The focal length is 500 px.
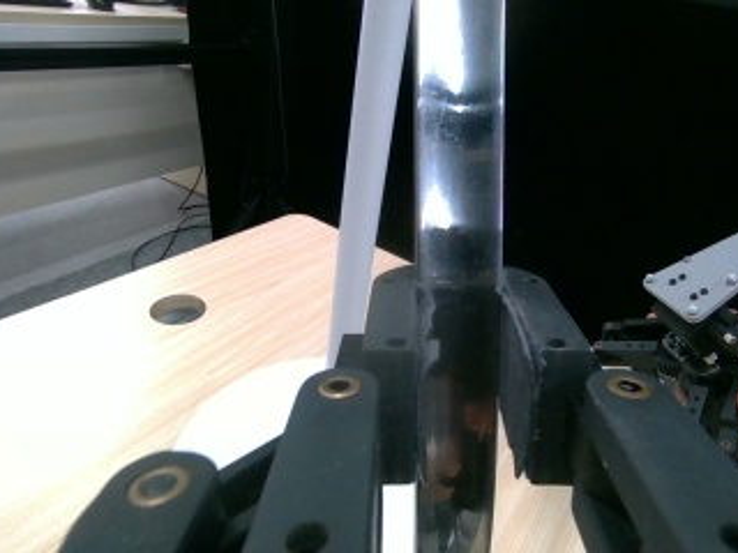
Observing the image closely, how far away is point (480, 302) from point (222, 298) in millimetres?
456

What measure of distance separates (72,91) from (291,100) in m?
0.57

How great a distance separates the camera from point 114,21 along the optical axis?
1191mm

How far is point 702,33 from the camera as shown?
0.81 m

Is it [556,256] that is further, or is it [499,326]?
[556,256]

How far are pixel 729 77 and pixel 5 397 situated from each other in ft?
3.50

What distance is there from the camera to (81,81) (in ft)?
4.50

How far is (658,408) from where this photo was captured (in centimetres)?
6.3

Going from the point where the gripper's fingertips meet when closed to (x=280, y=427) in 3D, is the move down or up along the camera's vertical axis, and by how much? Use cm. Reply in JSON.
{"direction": "down", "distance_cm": 10.3}

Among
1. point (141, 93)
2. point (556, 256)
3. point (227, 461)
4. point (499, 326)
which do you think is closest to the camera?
point (499, 326)

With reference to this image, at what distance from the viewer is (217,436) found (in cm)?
35.8

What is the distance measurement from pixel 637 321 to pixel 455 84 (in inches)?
14.24

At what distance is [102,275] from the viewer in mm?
1680

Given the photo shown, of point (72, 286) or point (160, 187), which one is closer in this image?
point (72, 286)

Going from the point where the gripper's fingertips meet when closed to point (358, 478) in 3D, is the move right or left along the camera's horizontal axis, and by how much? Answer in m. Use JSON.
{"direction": "left", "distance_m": 0.020}

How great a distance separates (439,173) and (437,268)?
1.7 centimetres

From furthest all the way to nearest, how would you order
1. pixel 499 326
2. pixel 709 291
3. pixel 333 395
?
pixel 709 291 → pixel 499 326 → pixel 333 395

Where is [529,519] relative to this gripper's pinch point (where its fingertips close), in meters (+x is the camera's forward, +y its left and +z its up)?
(0.227, -0.093, -0.162)

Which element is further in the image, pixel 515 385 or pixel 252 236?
pixel 252 236

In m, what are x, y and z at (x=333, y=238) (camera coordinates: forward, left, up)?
(0.649, 0.045, 0.049)

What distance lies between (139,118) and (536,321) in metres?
1.70

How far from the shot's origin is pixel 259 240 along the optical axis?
622 millimetres

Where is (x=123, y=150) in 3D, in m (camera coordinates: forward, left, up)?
(1.549, 0.729, 0.375)

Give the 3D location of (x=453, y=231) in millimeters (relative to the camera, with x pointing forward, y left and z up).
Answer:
(90, -15, 8)

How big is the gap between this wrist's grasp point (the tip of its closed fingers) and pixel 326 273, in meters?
0.47

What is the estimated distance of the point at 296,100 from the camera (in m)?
1.34

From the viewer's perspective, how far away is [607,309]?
1033 mm
